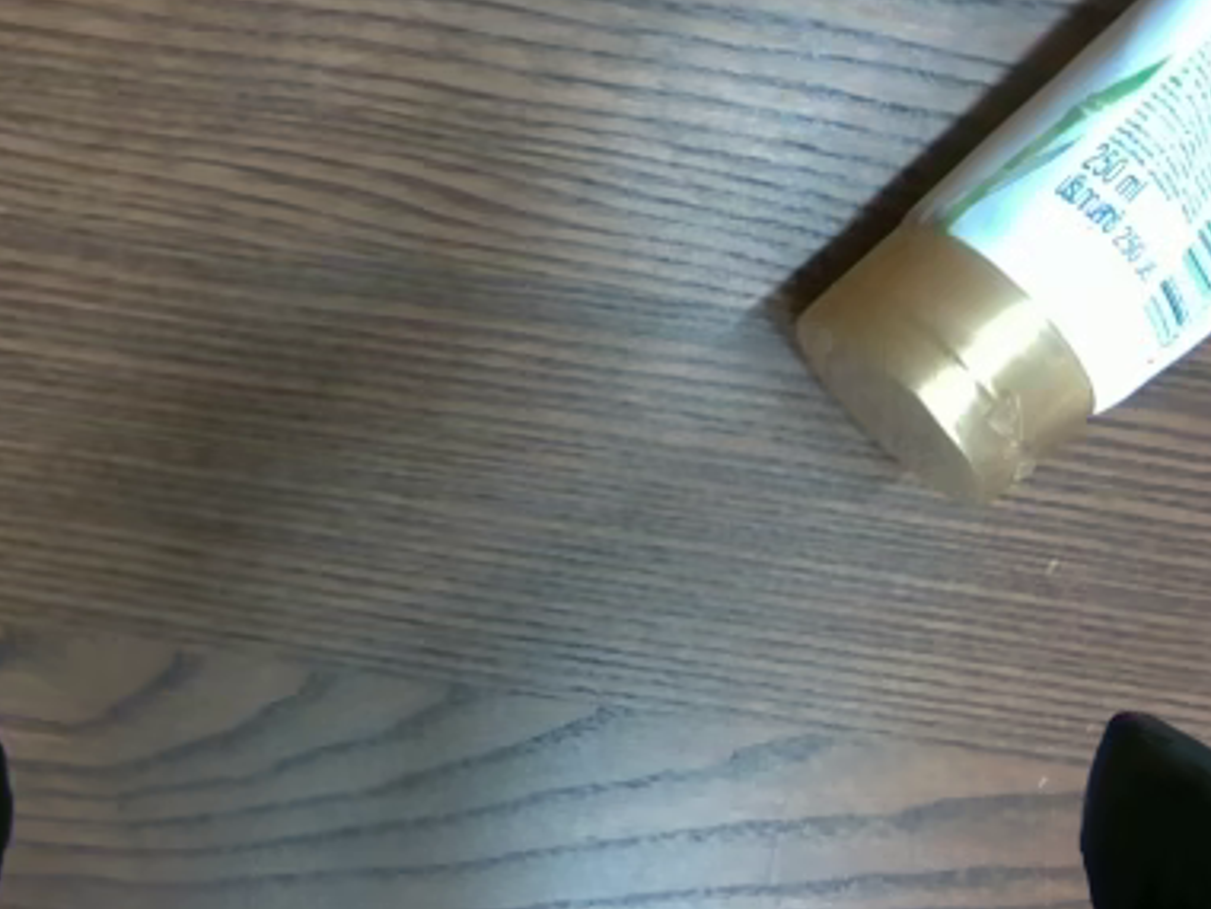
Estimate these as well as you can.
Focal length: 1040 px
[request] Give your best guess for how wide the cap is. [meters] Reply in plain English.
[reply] My estimate is 0.045 m.
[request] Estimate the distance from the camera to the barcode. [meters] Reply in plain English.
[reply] Approximately 0.172 m.
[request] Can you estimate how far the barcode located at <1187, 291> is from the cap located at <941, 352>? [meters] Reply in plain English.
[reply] Around 0.044 m, point to point.
